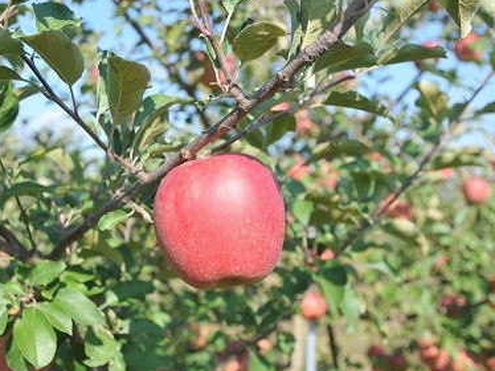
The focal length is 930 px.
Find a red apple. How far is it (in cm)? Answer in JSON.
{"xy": [220, 220], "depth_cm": 60.9}
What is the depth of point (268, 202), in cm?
62.4
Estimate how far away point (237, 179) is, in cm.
61.3
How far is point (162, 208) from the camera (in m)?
0.622
